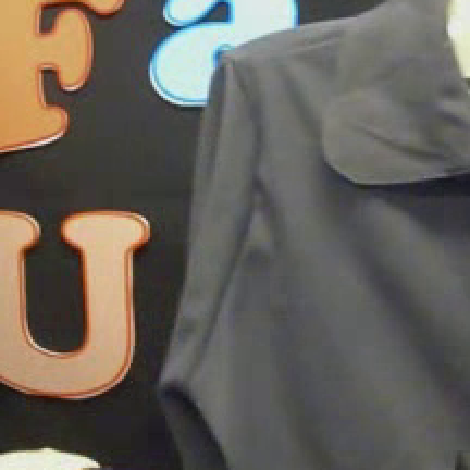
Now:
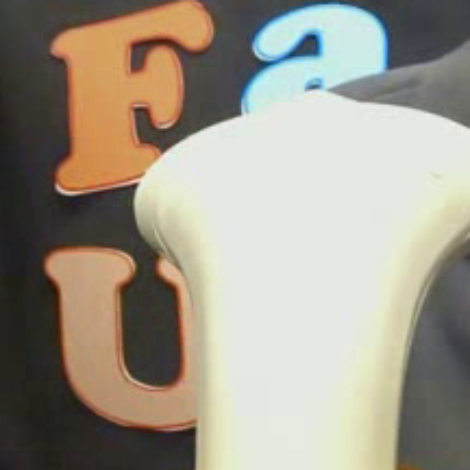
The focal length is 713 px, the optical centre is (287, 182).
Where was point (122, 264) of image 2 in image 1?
[27, 227]
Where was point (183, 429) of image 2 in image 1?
[88, 397]
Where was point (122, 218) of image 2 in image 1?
[27, 180]
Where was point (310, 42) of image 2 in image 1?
[220, 8]
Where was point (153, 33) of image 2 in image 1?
out of view
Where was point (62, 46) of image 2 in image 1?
out of view
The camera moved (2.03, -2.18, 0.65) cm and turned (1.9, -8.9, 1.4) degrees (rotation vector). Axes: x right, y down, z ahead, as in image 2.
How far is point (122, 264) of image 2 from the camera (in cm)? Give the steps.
Match in image 1: (27, 227)
Lens distortion: too large to triangulate
Depth by eye ≈ 109.2 cm
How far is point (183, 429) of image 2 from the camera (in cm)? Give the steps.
Match in image 1: (88, 397)
Lens distortion: too large to triangulate
Depth by eye ≈ 101.4 cm
